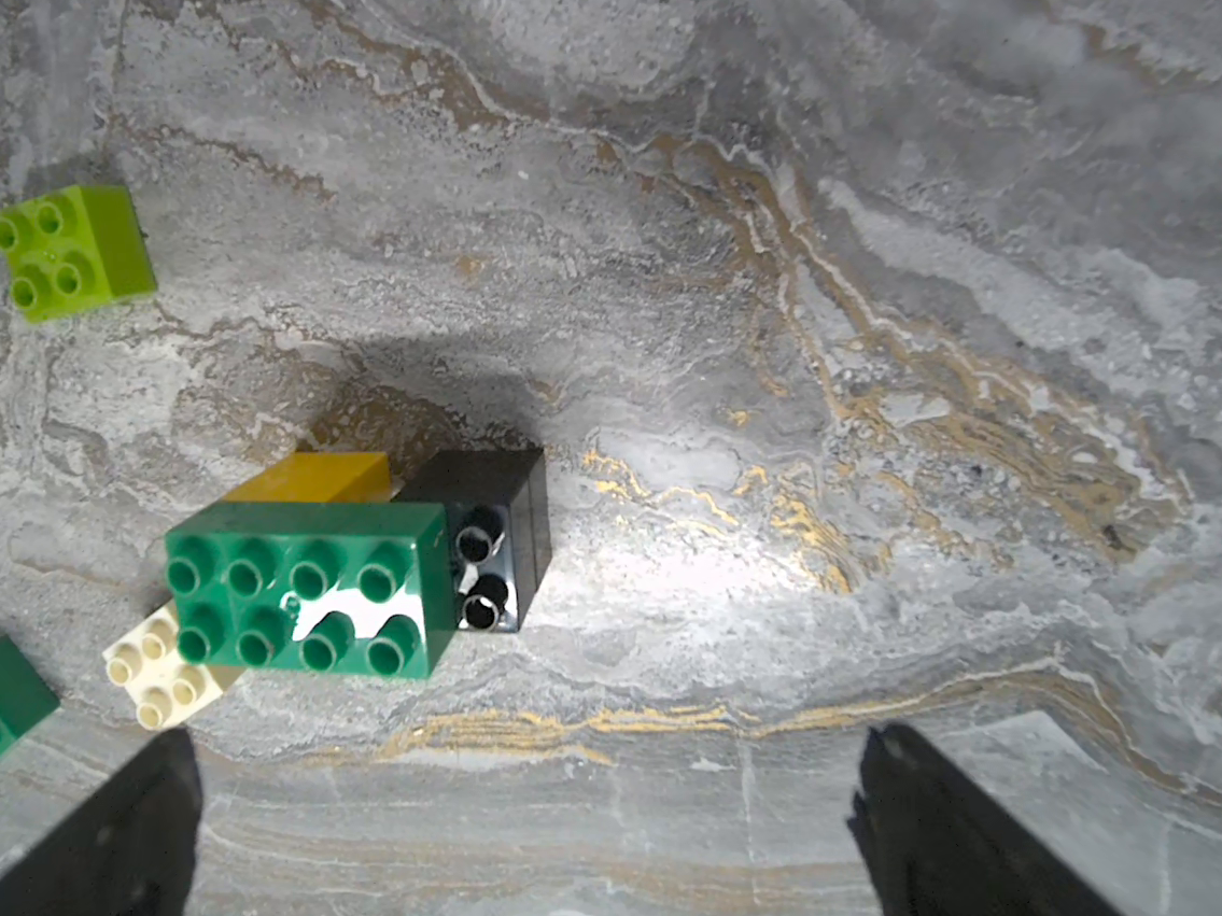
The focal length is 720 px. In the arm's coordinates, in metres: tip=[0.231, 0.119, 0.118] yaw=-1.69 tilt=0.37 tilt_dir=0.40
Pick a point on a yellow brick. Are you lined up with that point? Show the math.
Yellow brick: pixel (310, 478)
Going straight down, the gripper lands at: (620, 493)
Offset right in the picture ≈ -0.083 m
Offset up in the picture ≈ 0.004 m
Picture right, in the arm's axes = (cos(yaw), sin(yaw)) = (cos(-1.69), sin(-1.69)) = (-0.119, -0.993)
Picture up, in the arm's axes = (-sin(yaw), cos(yaw)) = (0.993, -0.119)
Move = offset right · picture right + offset up · picture up = -0.083 · (-0.119, -0.993) + 0.004 · (0.993, -0.119) = (0.014, 0.082) m
Goal = tip + move = (0.231, 0.119) + (0.014, 0.082) = (0.245, 0.201) m
Distance to move = √(0.014² + 0.082²) = 0.083 m
Lined up (within 0.02 m)? 0.083 ≥ 0.02, so no
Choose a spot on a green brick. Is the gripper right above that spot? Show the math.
Green brick: pixel (304, 586)
Going straight down, the gripper lands at: (620, 493)
Offset right in the picture ≈ -0.065 m
Offset up in the picture ≈ -0.006 m
Picture right, in the arm's axes = (cos(yaw), sin(yaw)) = (cos(-1.69), sin(-1.69)) = (-0.119, -0.993)
Picture up, in the arm's axes = (-sin(yaw), cos(yaw)) = (0.993, -0.119)
Move = offset right · picture right + offset up · picture up = -0.065 · (-0.119, -0.993) + (-0.006) · (0.993, -0.119) = (0.002, 0.065) m
Goal = tip + move = (0.231, 0.119) + (0.002, 0.065) = (0.233, 0.184) m
Distance to move = √(0.002² + 0.065²) = 0.065 m
Lined up (within 0.02 m)? 0.065 ≥ 0.02, so no
